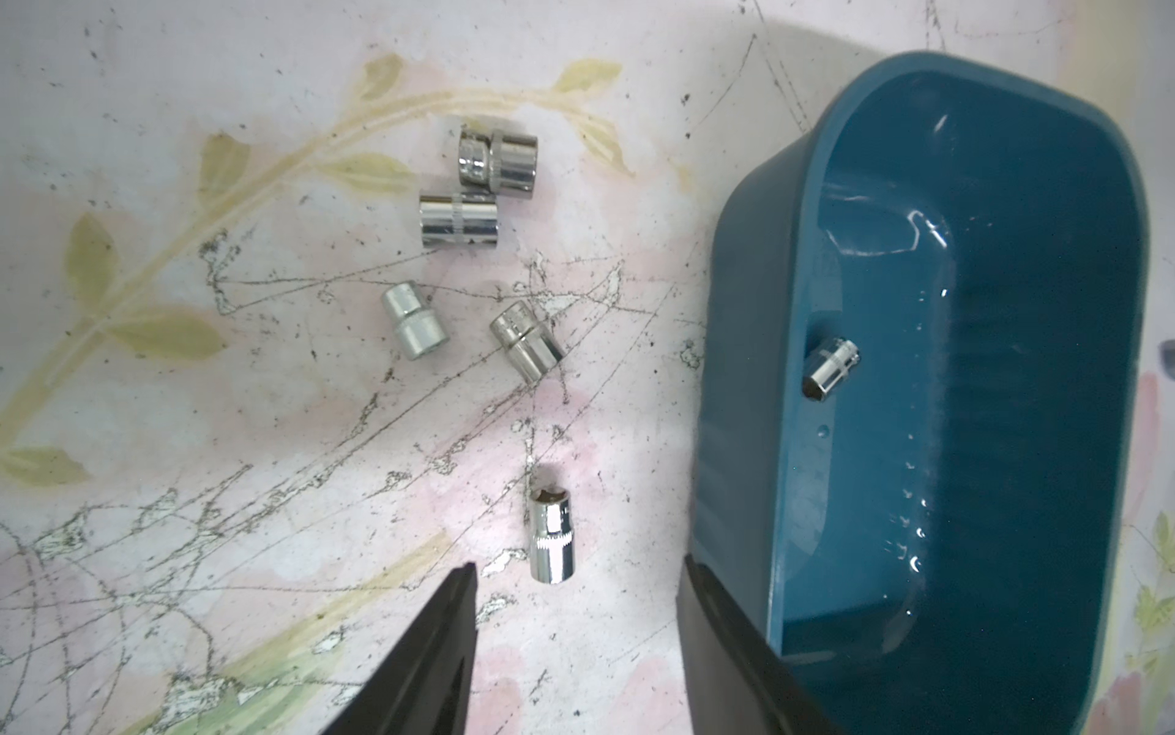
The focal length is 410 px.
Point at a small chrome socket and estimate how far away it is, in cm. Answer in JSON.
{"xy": [422, 335], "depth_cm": 13.8}
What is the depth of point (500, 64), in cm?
15.3
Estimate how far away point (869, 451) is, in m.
0.211
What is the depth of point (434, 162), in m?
0.149
